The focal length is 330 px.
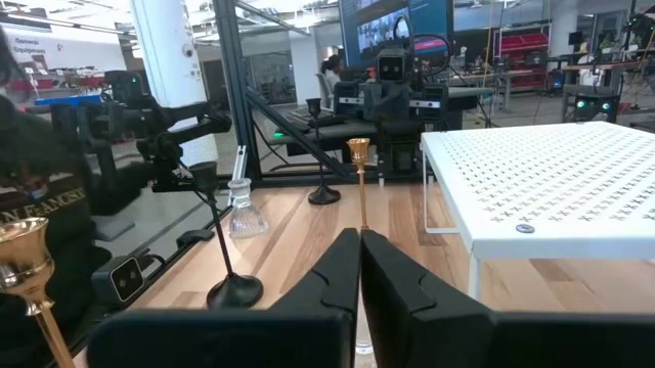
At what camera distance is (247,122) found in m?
0.77

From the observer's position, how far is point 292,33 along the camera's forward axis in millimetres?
3629

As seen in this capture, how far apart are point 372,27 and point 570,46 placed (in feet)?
12.32

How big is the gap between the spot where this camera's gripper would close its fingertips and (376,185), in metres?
0.65

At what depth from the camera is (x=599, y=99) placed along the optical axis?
337.8 centimetres

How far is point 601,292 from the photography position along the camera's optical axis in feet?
1.16

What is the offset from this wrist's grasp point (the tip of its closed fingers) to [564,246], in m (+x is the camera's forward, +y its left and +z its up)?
(0.068, -0.116, -0.014)

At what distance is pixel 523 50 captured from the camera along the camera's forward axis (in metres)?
3.89

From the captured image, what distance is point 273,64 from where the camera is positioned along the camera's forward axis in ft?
12.40

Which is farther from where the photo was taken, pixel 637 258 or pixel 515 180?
pixel 515 180

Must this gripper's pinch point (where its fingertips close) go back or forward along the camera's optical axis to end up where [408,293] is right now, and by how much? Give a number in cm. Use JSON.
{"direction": "back", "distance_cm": 4.6}

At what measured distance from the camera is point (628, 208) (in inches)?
7.88

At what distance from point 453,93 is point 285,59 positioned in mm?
2972

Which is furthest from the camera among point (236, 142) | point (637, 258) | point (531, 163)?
point (236, 142)

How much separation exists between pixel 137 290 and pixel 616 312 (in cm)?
53.5

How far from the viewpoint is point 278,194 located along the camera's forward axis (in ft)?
2.49

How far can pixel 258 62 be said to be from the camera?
3839 millimetres

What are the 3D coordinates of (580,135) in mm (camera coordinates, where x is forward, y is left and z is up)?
(377, -288, 58)

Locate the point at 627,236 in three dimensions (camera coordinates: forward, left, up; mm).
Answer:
(171, -155, -26)

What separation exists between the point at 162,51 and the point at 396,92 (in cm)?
332.1

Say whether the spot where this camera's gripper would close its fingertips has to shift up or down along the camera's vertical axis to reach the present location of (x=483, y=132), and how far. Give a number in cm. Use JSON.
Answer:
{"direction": "up", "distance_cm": 9.1}

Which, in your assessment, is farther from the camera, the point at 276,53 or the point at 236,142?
the point at 276,53

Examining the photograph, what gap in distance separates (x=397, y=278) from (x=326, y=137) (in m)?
1.00

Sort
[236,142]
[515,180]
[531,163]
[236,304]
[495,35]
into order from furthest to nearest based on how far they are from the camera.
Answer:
[495,35], [236,142], [236,304], [531,163], [515,180]

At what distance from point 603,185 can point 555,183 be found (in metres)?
0.03

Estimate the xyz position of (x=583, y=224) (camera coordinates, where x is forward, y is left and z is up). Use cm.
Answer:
(18.7, -14.4, -2.2)

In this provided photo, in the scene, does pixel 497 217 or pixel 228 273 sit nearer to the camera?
pixel 497 217
